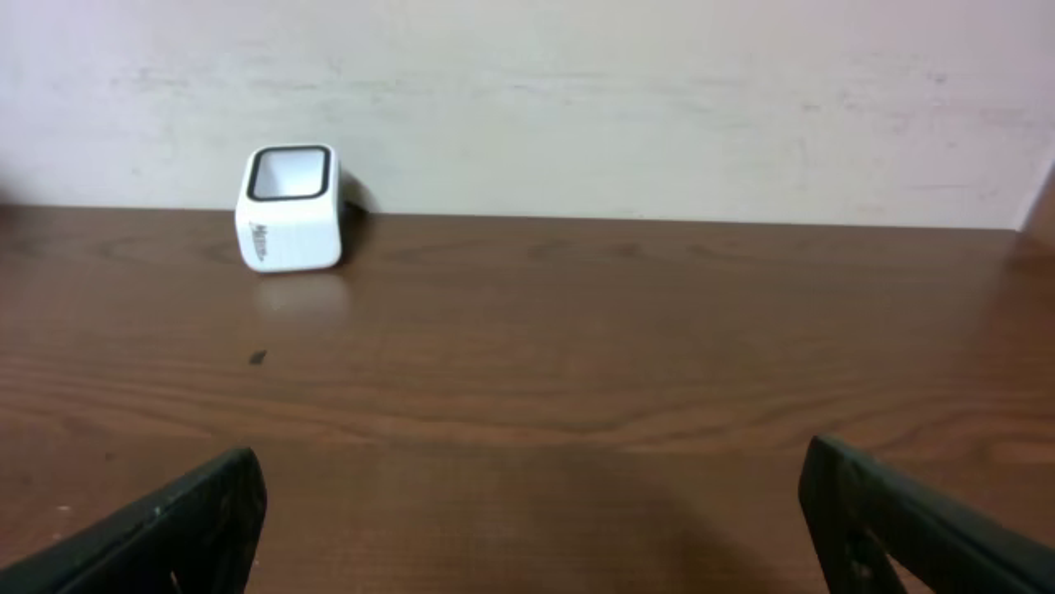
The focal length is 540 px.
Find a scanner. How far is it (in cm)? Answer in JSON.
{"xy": [290, 208], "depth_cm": 45.6}
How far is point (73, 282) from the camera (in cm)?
46.7
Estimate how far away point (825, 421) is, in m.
0.336
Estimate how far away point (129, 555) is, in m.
0.063
